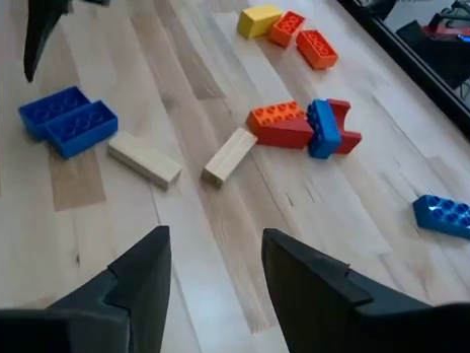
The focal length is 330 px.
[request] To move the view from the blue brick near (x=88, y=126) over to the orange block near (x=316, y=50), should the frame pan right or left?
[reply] Right.
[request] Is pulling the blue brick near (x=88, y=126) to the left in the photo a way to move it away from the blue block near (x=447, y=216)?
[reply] Yes.
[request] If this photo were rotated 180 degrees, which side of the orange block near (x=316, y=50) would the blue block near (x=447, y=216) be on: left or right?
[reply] Left.
